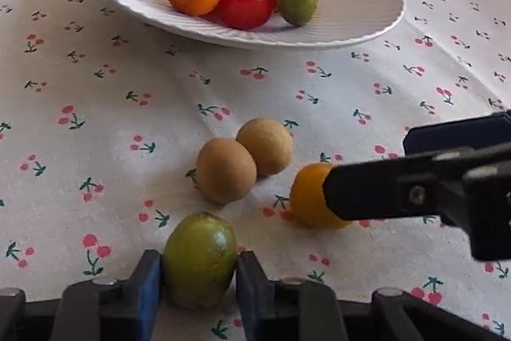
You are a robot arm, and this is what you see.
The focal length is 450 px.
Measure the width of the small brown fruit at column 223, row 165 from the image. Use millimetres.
Just about 26 millimetres.
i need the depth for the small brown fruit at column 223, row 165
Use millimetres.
The depth is 190 millimetres.
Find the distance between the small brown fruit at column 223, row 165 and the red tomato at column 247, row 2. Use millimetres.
Roughly 133 millimetres in a straight line.
